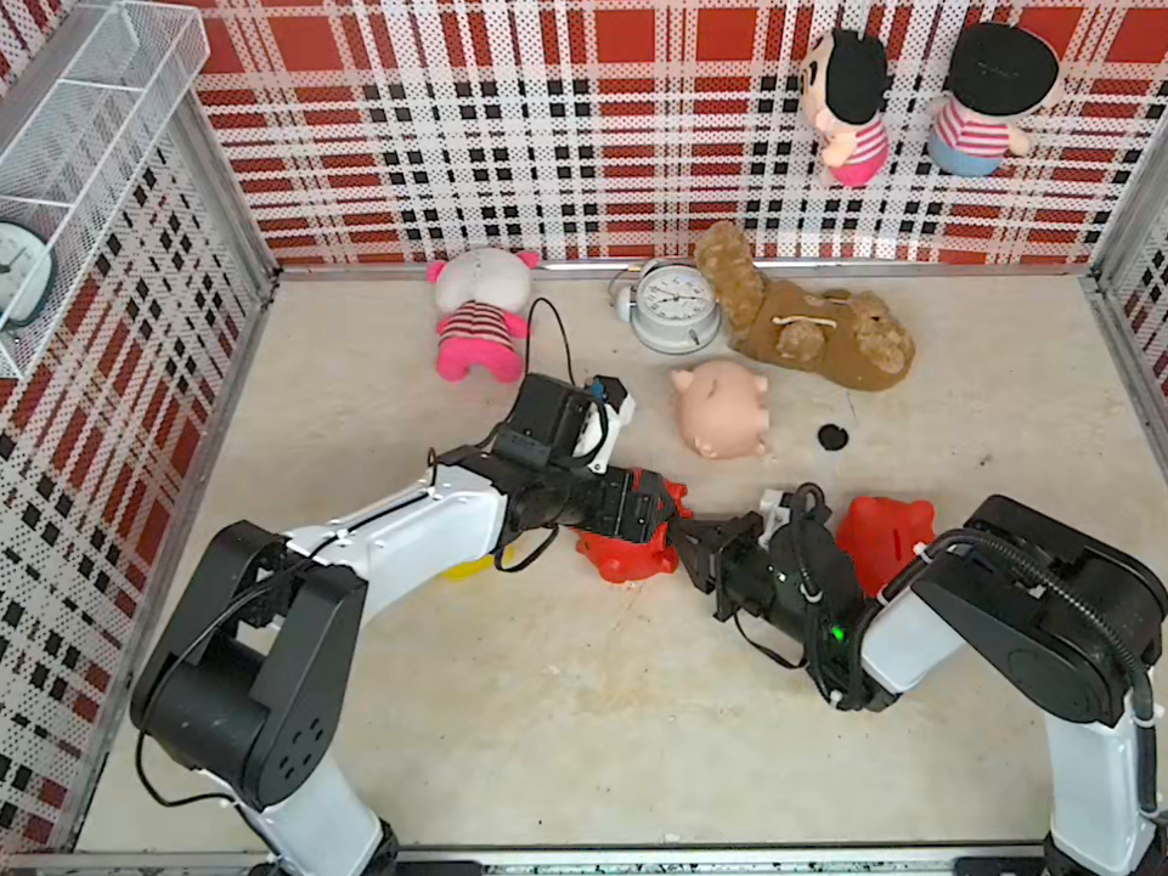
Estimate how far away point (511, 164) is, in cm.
116.2
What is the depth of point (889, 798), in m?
0.812
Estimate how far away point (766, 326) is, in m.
1.058
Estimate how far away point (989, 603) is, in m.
0.542
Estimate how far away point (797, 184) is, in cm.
120.7
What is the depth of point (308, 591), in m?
0.476
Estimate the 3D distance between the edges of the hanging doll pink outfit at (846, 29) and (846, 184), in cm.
16.6
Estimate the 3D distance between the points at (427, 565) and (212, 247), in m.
0.763
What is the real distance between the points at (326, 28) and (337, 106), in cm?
10.6
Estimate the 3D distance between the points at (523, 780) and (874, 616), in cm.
36.8
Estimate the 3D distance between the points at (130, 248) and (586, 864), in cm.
78.7
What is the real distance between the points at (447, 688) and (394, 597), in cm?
37.3
